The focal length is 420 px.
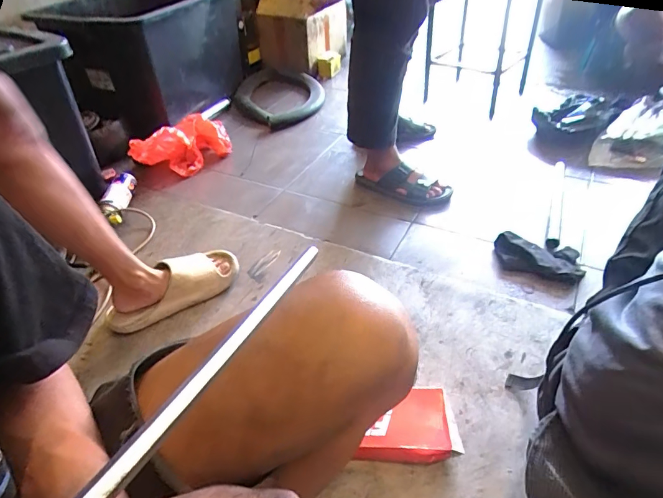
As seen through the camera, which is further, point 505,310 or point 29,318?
point 505,310

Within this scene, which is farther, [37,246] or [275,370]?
[37,246]

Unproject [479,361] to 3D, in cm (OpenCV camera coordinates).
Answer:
(26.9, 20.5, 77.3)

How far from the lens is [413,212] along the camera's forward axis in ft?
3.699

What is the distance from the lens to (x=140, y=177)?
4.835ft

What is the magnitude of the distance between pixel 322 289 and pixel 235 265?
0.734 metres

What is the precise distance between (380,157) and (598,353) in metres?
0.848

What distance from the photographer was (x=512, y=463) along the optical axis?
0.635 m

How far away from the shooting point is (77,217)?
2.509 feet

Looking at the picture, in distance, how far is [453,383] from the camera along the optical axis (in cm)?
74.2

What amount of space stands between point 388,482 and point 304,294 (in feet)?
1.571

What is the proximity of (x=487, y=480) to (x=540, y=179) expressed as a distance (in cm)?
90.6

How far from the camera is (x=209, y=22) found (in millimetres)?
2155

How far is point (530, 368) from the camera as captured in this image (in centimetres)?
75.8

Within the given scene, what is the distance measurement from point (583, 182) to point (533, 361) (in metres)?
0.639

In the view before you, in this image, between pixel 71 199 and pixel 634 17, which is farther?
pixel 634 17

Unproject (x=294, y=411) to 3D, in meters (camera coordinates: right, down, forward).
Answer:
(-0.025, 0.109, 0.284)

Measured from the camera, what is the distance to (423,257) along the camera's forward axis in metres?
0.987

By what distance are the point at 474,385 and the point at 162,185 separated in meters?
1.165

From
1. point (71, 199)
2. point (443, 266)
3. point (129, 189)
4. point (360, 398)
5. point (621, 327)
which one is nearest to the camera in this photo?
point (360, 398)

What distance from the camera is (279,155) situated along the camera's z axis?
151.2cm

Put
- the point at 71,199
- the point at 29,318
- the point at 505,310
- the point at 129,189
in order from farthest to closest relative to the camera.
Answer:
the point at 129,189
the point at 505,310
the point at 71,199
the point at 29,318

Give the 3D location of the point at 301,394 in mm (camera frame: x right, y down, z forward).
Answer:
(-19, 96, 279)
